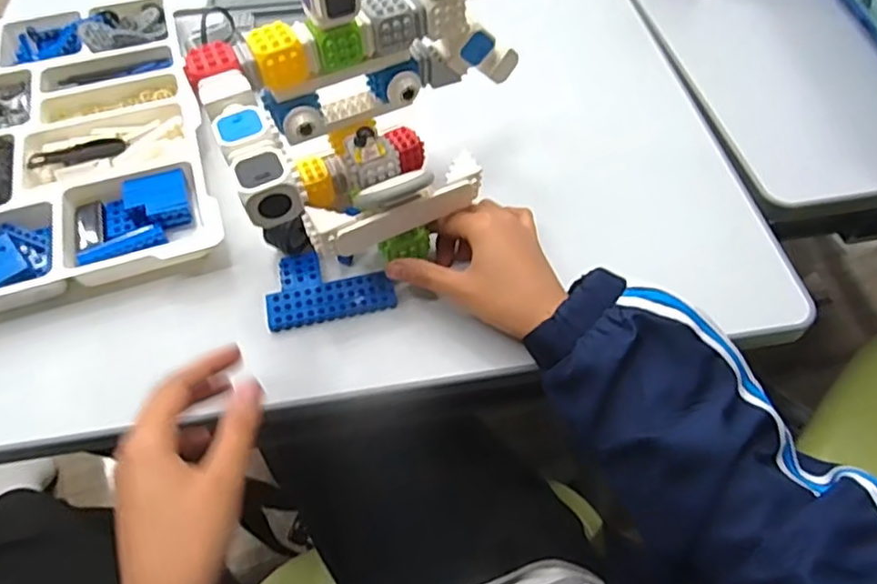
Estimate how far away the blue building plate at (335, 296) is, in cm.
48.3
